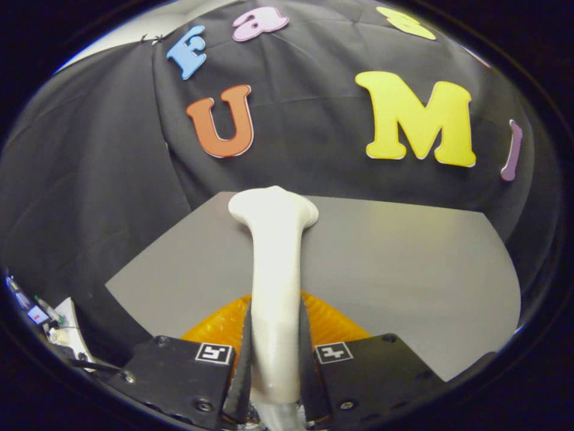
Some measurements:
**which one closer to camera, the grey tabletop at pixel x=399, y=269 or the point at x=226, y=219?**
The grey tabletop at pixel x=399, y=269.

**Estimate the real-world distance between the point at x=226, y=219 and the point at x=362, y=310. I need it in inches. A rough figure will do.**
9 in.

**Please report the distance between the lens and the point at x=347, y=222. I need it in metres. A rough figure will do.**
0.23 m.

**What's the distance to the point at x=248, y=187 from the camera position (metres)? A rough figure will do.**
0.67 m.

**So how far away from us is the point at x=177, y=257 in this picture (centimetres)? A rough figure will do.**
20 cm.

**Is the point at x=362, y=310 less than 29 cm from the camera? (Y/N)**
Y.

